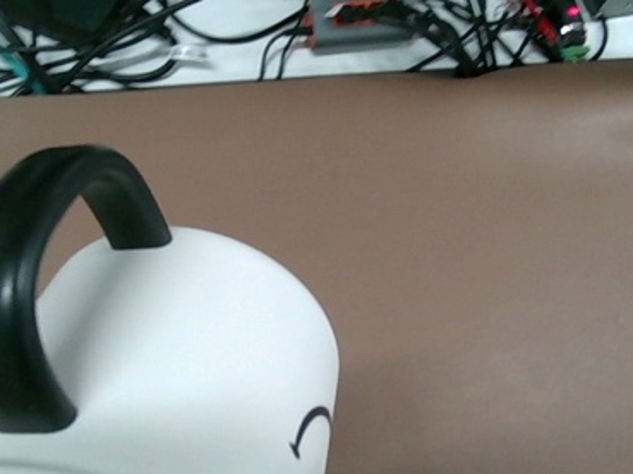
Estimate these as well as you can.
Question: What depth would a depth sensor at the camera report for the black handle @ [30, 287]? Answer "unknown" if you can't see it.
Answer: 4.4 in

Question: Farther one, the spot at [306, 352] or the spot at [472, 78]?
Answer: the spot at [472, 78]

